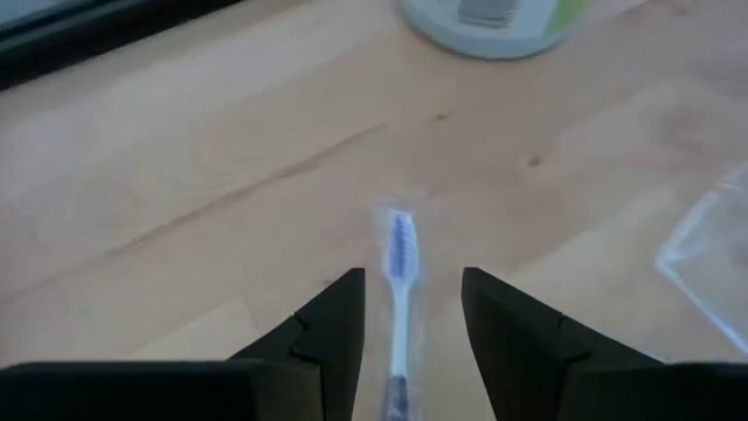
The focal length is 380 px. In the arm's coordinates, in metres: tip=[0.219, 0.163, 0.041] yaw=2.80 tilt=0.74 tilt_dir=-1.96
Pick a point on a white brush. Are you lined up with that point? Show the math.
White brush: at (397, 281)
Where the gripper would land, going straight down: (397, 305)
Offset right in the image ≈ 0.000 m
Offset up in the image ≈ 0.011 m
Image right, in the arm's axes = (cos(yaw), sin(yaw)) = (cos(2.80), sin(2.80)) = (-0.942, 0.335)
Image up, in the arm's axes = (-sin(yaw), cos(yaw)) = (-0.335, -0.942)
Move = offset right × image right + offset up × image up = 0.000 × (-0.942, 0.335) + 0.011 × (-0.335, -0.942) = (-0.004, -0.010) m
New position = tip + move = (0.219, 0.163) + (-0.004, -0.010) = (0.215, 0.153) m
Length of the move = √((-0.004)² + (-0.010)²) = 0.011 m
Lined up (within 0.02 m)? 0.011 < 0.02, so yes
